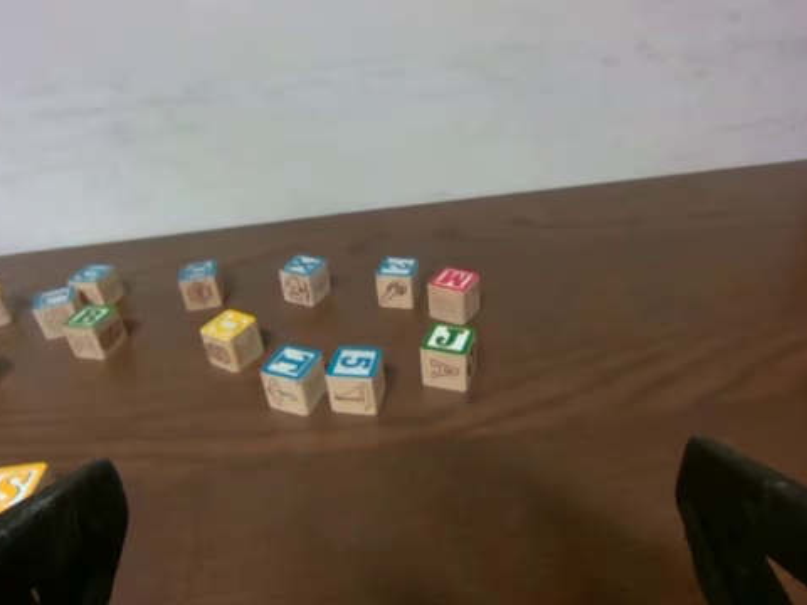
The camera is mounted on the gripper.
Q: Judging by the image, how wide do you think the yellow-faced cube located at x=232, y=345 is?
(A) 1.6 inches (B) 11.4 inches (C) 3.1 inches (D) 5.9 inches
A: (A) 1.6 inches
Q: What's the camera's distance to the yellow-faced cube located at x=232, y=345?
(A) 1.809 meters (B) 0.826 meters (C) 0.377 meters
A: (C) 0.377 meters
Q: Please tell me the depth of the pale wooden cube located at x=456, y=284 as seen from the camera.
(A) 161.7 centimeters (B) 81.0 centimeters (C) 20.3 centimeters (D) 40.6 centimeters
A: (D) 40.6 centimeters
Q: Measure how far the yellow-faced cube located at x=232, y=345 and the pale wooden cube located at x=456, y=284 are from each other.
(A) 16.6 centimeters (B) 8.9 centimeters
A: (A) 16.6 centimeters
